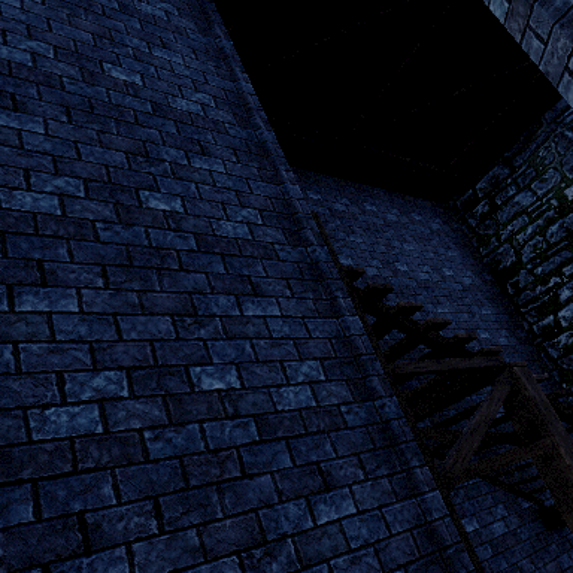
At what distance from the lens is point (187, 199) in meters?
3.88

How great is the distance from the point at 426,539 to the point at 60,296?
112 inches

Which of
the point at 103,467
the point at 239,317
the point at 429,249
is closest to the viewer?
the point at 103,467

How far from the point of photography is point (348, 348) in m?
3.86

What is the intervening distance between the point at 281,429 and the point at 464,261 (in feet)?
29.8

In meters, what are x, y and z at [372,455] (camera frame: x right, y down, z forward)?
(0.60, 1.21, 3.29)

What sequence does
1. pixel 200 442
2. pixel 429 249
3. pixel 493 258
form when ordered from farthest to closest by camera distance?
pixel 493 258
pixel 429 249
pixel 200 442

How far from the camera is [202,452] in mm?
2586

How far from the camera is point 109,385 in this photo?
2.53m

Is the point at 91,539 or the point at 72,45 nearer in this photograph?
the point at 91,539

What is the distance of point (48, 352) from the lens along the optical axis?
245 cm

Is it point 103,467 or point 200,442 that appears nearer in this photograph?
point 103,467

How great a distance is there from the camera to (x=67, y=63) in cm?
408

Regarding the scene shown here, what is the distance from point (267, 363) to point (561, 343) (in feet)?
29.5

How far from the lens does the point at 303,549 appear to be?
2.56 m

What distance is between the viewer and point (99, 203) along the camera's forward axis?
333cm

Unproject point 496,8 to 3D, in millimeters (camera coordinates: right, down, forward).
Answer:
(1213, -1596, 3200)

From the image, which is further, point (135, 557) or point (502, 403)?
point (502, 403)

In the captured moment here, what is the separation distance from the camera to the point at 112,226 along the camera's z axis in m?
3.27

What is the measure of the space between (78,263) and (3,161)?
858mm

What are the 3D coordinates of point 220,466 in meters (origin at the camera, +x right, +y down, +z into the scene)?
(-0.38, 1.04, 2.60)

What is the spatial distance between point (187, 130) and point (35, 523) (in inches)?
138

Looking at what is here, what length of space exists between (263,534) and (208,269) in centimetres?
188
